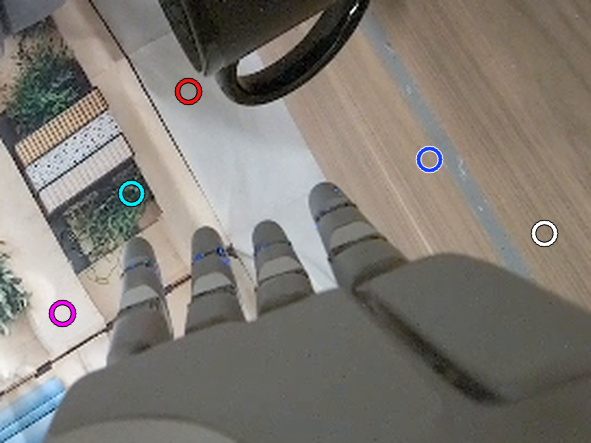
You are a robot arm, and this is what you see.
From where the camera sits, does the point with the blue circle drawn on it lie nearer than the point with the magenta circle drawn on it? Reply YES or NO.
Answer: YES
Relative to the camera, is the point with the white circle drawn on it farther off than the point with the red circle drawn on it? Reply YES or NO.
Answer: NO
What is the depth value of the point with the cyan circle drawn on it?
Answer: ~22.0 inches
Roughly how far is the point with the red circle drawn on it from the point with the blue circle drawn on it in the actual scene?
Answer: ~12.6 inches
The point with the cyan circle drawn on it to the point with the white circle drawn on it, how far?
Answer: ~16.2 inches
